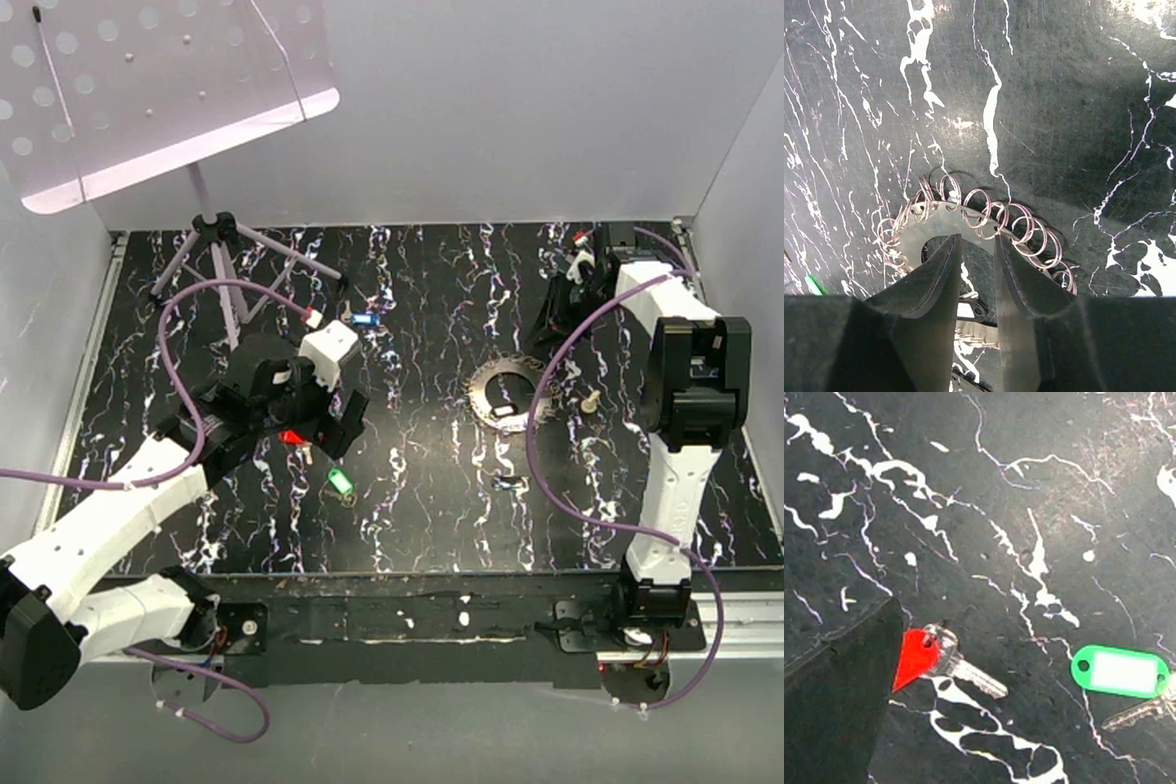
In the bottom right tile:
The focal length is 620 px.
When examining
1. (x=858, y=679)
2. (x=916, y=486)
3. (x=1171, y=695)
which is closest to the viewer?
(x=858, y=679)

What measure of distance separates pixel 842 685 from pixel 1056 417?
0.225 m

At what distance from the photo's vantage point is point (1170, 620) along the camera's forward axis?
303 millimetres

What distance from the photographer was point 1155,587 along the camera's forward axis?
304 millimetres

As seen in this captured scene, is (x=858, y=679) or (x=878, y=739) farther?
(x=878, y=739)

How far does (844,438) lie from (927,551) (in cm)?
7.4

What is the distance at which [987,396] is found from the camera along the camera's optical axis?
0.318 metres

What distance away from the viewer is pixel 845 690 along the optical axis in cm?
12.7

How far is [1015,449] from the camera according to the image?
1.035 ft

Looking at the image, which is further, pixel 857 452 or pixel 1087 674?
pixel 857 452

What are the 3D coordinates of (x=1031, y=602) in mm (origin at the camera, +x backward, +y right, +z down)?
(-314, 26, 7)

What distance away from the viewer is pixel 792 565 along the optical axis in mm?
334

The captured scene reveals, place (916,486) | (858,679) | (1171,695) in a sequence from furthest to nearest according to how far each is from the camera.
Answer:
(916,486), (1171,695), (858,679)

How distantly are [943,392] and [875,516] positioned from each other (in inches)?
2.88

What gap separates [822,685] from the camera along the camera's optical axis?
11.7cm

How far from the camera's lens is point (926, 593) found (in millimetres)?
323

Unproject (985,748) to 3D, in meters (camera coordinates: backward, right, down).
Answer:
(-0.318, 0.004, 0.080)

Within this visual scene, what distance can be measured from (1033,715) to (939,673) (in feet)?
0.170

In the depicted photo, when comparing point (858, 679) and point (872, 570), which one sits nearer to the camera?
point (858, 679)

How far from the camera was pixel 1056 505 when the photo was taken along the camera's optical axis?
0.312 meters

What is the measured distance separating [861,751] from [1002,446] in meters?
0.214

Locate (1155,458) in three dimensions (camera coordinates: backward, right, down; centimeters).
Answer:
(-30.4, 9.0, -6.6)
